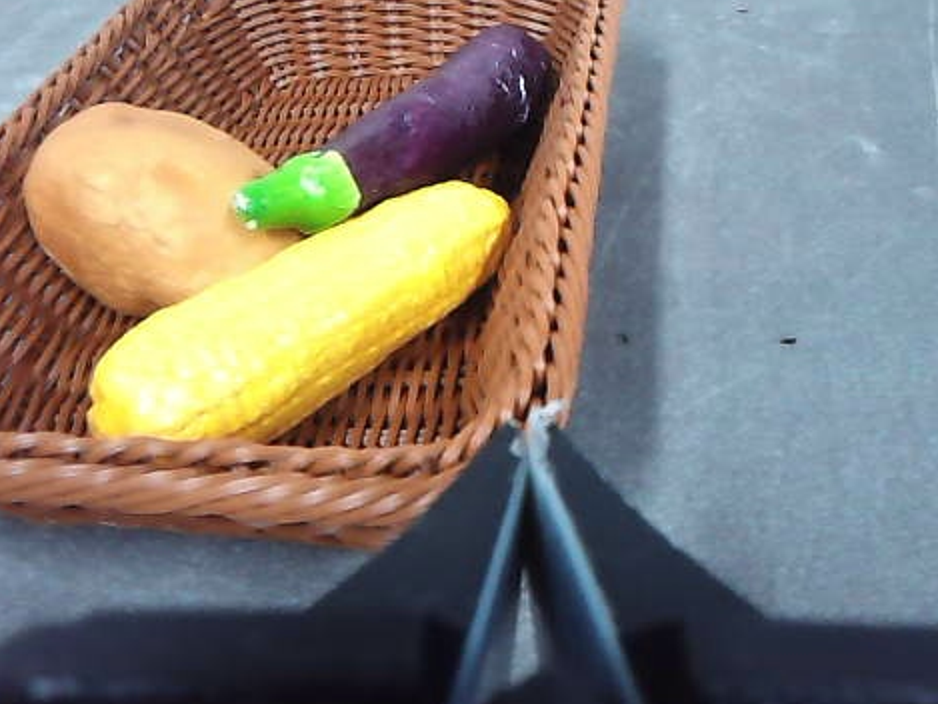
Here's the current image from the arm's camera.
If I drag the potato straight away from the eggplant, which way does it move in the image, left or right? Left
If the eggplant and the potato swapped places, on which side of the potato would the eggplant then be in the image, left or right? Left
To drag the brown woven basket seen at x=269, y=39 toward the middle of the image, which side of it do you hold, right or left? Right
